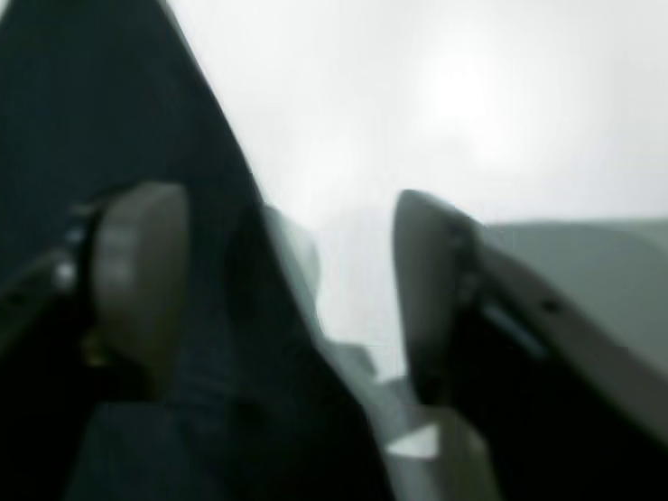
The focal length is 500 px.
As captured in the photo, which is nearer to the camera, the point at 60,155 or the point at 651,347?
the point at 651,347

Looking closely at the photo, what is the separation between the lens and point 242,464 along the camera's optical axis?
145mm

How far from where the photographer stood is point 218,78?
5.95 inches

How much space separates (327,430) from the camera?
0.139 meters

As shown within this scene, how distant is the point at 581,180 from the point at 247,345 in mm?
98

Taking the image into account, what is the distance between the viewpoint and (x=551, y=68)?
125 mm

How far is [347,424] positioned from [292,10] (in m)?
0.119

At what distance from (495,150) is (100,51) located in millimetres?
132

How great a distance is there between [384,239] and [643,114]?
6.5 cm

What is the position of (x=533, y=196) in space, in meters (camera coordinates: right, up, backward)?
(0.048, 0.013, -0.128)

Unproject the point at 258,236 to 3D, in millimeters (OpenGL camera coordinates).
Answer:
(-24, 4, -151)

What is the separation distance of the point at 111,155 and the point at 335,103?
8.2 centimetres

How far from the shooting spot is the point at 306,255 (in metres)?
0.148

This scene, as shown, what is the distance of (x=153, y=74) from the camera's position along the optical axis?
158 mm

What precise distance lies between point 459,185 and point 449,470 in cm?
7.9

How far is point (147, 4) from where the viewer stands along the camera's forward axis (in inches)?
6.11

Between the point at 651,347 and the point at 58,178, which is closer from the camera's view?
the point at 651,347

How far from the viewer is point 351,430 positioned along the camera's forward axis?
0.461ft

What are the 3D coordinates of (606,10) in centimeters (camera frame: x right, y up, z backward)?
(6.1, 5.4, -12.0)

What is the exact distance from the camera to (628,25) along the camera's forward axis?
11.8 cm
